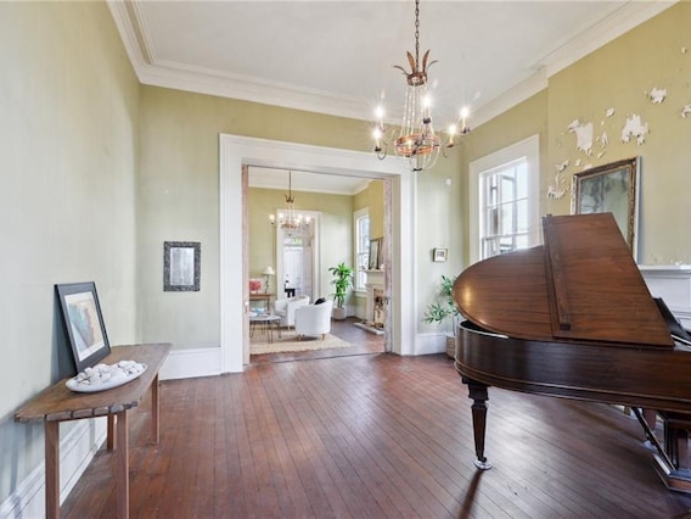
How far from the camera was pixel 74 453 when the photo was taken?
2.24 metres

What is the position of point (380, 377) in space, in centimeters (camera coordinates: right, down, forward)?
(43, 144, 440)

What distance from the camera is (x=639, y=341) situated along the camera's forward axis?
1.61m

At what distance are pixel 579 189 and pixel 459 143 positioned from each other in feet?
8.12

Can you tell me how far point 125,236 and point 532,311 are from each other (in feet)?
12.1

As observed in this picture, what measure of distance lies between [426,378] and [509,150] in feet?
10.6

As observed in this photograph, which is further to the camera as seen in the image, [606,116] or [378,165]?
[378,165]

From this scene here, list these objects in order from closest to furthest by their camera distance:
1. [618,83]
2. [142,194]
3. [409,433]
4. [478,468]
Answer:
[478,468], [409,433], [618,83], [142,194]

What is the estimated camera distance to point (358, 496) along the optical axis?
6.74 feet

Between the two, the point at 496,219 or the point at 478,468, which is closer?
the point at 478,468

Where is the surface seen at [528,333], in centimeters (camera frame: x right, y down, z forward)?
(98, 39, 188)

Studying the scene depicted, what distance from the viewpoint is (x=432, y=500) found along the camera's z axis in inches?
78.9

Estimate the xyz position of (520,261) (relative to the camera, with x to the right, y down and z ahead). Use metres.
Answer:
(1.11, 0.01, 2.25)

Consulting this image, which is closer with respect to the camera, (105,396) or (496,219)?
(105,396)

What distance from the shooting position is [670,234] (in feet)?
9.66

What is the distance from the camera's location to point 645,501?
193 cm

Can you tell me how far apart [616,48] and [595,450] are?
3597 millimetres

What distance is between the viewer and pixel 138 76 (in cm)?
424

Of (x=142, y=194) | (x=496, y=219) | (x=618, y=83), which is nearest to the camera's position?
(x=618, y=83)

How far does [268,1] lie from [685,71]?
11.6 feet

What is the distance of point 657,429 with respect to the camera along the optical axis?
290 cm

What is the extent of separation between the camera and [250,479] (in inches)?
88.3

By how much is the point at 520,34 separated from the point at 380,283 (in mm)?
5402
